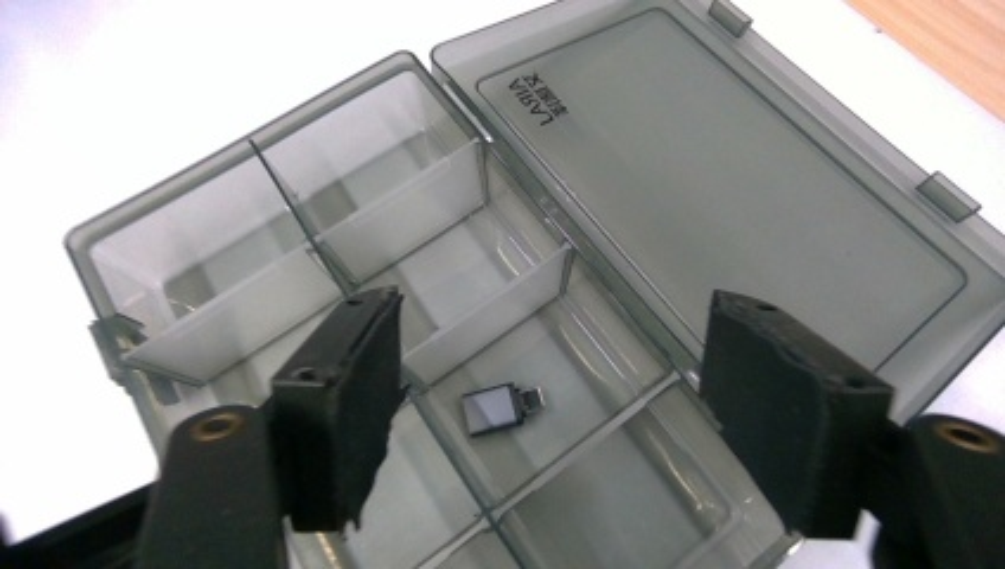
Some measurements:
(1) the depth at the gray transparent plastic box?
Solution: 16.4 cm
